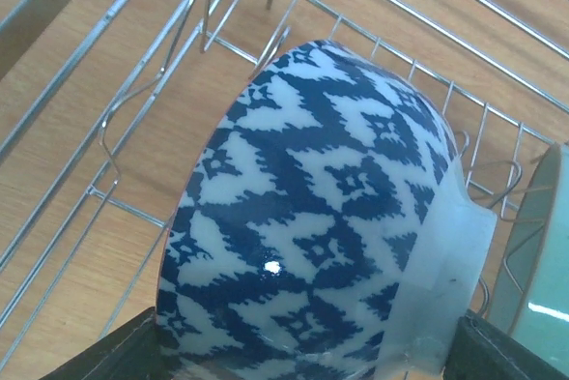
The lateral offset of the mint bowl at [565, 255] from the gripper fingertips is 9.8 cm right.
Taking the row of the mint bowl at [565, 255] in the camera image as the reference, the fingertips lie below it.
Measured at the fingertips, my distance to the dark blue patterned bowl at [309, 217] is 3.8 cm.
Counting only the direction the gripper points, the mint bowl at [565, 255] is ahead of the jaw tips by 4.9 cm.
